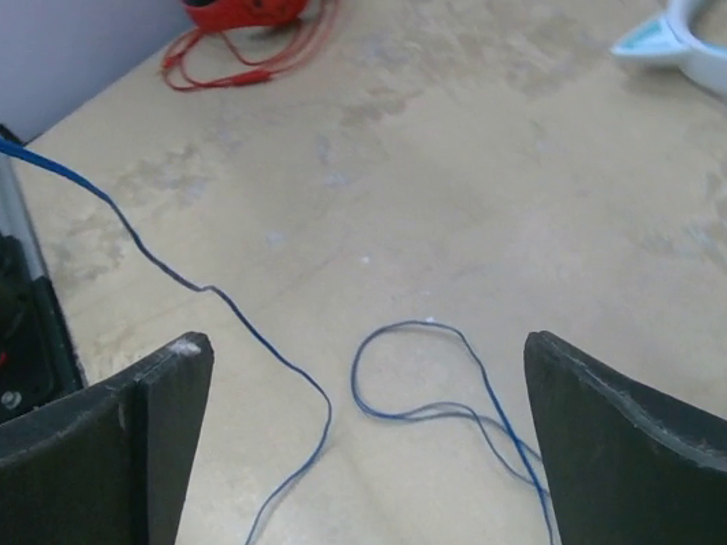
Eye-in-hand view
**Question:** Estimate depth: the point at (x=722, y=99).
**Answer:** 0.403 m

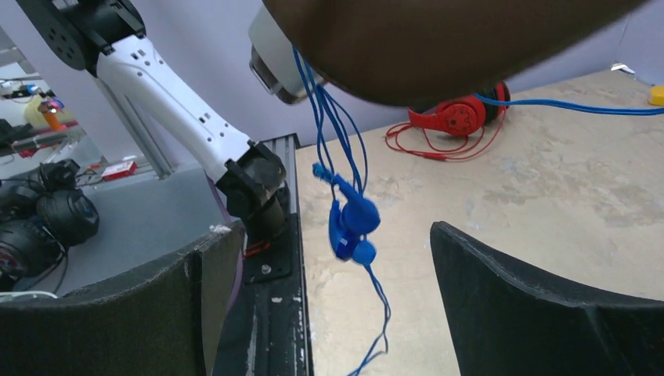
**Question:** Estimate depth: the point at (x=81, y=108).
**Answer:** 0.797 m

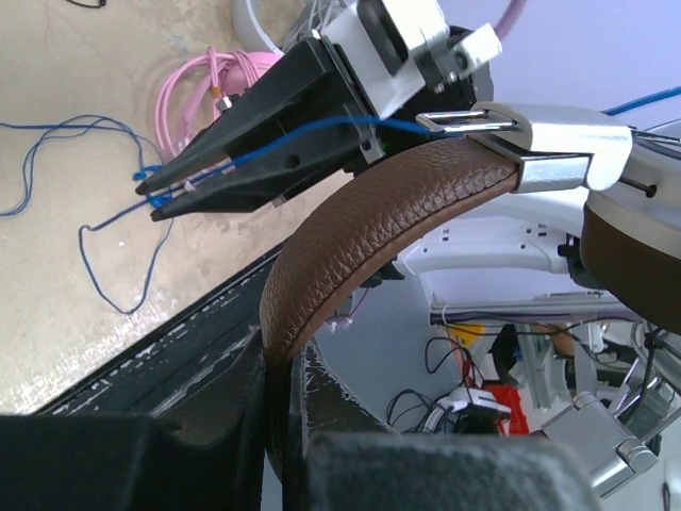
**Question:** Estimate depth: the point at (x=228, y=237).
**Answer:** 0.572 m

